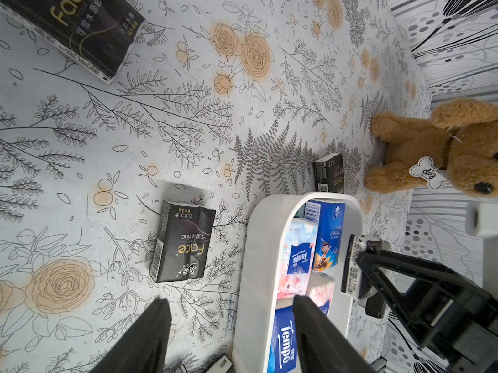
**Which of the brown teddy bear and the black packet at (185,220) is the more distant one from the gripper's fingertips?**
the brown teddy bear

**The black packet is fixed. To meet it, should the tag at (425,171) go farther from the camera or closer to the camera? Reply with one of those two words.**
closer

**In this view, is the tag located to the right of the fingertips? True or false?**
true

